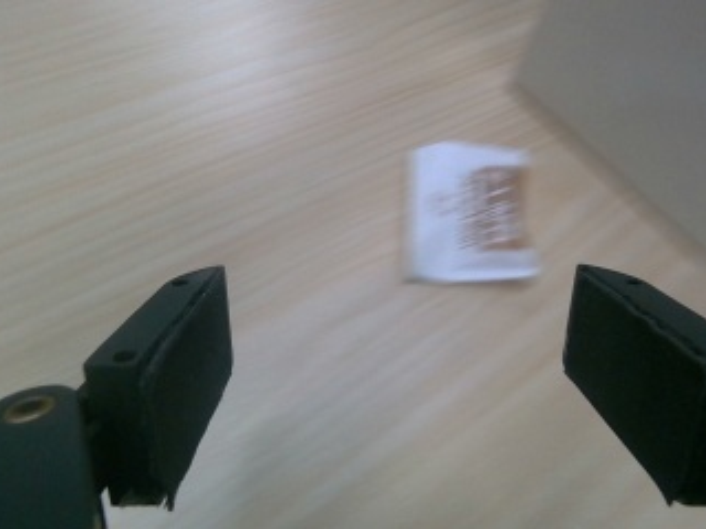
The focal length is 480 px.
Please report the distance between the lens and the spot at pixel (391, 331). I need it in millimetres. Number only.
171
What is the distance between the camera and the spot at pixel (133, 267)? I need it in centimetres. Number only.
17.2
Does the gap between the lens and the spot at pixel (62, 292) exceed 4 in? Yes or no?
Yes.
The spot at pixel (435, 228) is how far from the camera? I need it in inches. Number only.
7.7
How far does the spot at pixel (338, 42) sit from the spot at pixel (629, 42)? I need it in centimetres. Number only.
13.2
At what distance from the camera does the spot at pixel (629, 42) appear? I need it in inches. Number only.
7.3
